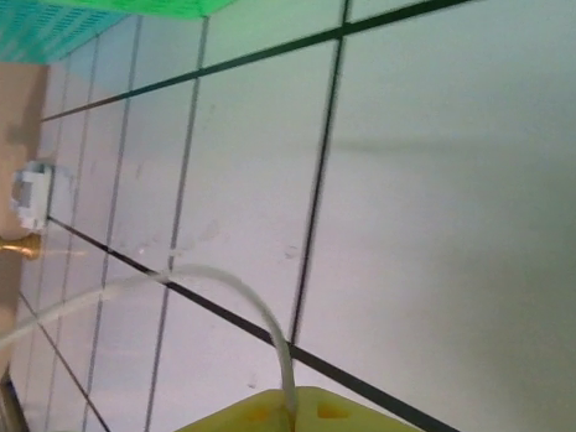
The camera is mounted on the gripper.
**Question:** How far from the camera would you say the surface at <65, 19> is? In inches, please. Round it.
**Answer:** 13 inches.

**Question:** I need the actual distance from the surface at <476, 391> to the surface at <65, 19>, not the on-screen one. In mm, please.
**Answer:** 336 millimeters.

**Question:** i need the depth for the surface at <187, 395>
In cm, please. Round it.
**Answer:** 20 centimeters.

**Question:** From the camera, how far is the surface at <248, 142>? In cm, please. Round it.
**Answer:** 19 centimeters.

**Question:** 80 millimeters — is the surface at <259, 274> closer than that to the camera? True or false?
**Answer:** False.

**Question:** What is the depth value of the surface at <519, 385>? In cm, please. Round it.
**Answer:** 10 centimeters.

